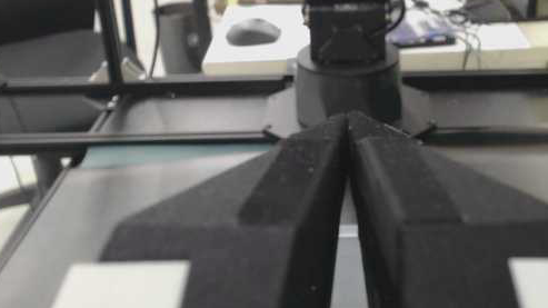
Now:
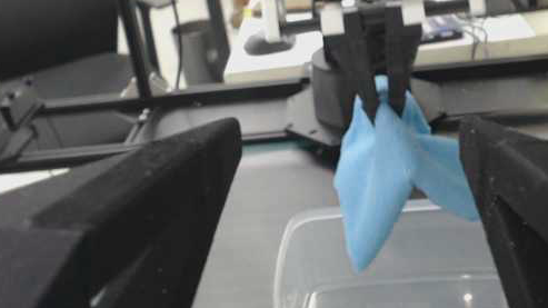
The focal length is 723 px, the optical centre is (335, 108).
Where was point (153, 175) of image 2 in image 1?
on the gripper
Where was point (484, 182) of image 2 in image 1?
on the gripper
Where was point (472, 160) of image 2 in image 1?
on the gripper
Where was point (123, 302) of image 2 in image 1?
on the gripper
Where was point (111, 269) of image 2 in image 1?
on the gripper
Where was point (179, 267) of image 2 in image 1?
on the gripper
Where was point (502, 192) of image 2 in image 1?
on the gripper
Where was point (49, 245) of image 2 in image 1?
on the gripper
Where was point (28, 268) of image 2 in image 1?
on the gripper
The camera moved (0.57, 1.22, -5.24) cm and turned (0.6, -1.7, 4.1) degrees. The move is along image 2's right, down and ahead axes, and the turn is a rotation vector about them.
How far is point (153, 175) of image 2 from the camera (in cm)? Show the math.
In image 1: it moves with the camera, so can't triangulate
Depth by eye ≈ 10.9 cm
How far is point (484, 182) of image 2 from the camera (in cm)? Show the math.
In image 1: it moves with the camera, so can't triangulate
Depth by eye ≈ 13.6 cm
